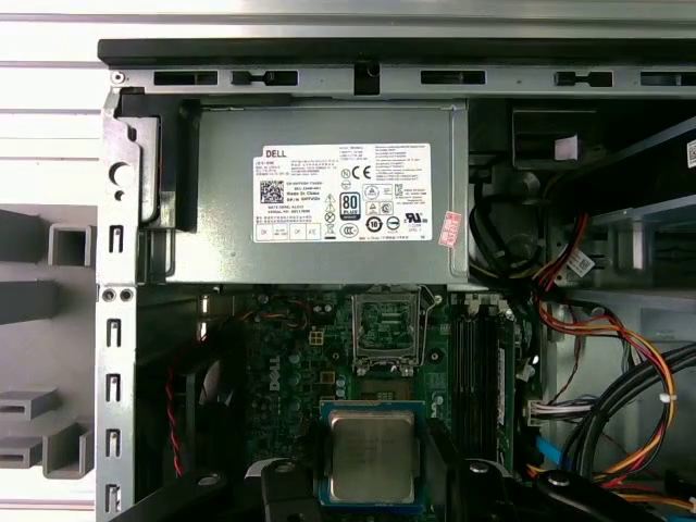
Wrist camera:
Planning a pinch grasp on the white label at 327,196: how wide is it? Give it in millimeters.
42mm
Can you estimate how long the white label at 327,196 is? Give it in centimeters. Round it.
8cm
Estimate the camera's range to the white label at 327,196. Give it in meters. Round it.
0.19m
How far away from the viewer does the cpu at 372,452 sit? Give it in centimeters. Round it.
15cm
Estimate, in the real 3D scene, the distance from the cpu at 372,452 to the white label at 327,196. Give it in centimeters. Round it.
10cm
